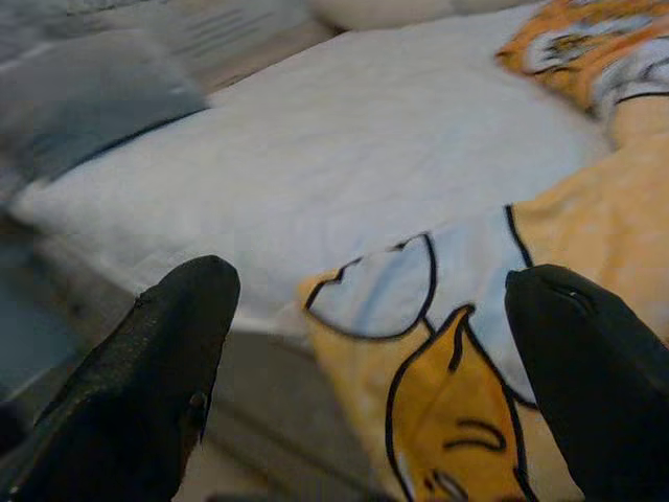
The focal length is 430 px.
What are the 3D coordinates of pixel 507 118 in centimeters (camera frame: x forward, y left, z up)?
(56.3, -22.8, 17.9)

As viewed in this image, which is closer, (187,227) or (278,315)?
(278,315)

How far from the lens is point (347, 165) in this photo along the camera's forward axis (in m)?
0.563

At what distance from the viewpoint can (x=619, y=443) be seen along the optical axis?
65 mm

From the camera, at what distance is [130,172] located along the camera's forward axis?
2.558ft

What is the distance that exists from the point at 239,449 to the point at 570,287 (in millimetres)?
852

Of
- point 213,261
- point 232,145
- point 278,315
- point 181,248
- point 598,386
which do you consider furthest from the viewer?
point 232,145

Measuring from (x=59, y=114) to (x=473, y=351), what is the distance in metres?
0.901

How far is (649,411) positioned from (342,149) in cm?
57.9

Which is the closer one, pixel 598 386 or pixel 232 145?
pixel 598 386

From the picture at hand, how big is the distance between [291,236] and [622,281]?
1.026 feet

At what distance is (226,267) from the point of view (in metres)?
0.099

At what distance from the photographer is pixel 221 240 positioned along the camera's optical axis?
20.44 inches

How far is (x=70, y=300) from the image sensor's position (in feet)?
3.048

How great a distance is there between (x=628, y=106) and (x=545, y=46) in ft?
0.991

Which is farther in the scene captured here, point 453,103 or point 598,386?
point 453,103

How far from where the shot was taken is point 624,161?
0.333 m

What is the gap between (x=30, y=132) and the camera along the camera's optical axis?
818 mm

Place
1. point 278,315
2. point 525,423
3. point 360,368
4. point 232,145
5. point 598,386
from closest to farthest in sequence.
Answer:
point 598,386
point 525,423
point 360,368
point 278,315
point 232,145

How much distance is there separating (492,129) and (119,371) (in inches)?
22.43

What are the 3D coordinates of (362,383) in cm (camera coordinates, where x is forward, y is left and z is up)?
(33.8, -2.0, -10.4)

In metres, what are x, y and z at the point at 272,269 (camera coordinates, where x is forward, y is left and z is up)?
(0.452, 0.068, -0.018)

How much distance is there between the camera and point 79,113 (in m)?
0.844
